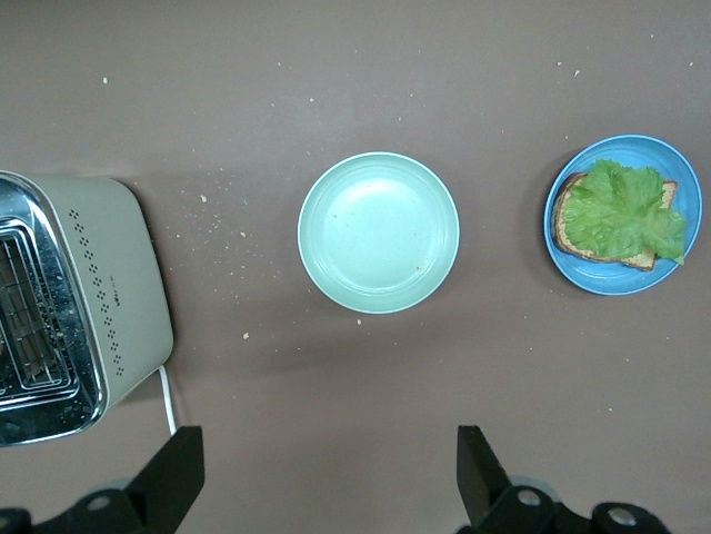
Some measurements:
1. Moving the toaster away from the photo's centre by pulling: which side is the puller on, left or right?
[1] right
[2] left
[2]
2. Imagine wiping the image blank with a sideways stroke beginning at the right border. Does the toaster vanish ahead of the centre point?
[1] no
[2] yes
[1]
